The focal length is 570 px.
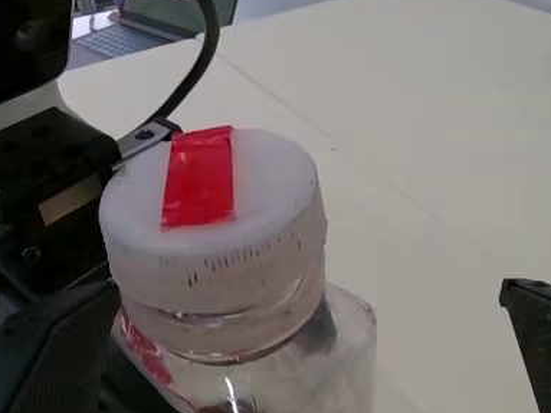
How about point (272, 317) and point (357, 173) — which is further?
point (357, 173)

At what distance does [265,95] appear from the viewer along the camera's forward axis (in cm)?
56.6

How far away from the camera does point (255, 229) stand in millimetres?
89

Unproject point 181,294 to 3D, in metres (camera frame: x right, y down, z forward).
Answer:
(-0.015, 0.014, 0.092)

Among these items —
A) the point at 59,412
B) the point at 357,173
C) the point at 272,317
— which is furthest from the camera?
the point at 357,173

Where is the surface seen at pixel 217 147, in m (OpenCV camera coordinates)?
(-0.011, -0.011, 0.106)

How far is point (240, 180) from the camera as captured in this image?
0.10m

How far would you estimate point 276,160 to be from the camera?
102mm

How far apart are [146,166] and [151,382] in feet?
0.16

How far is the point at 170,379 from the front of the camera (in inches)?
4.55

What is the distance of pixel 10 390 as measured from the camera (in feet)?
0.20

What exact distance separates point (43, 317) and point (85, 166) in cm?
8.6

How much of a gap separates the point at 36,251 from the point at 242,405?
0.252ft

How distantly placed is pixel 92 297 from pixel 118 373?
0.05 meters

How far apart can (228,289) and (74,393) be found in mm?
28

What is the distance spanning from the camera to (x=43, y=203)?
150 mm

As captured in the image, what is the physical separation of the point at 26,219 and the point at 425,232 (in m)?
0.29

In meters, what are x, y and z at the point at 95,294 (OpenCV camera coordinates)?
(-0.028, 0.014, 0.086)

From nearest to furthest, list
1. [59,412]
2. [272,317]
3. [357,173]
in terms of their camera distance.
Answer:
[59,412] → [272,317] → [357,173]

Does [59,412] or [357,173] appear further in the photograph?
[357,173]

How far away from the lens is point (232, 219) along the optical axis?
9.0cm

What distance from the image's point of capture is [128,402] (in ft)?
0.40
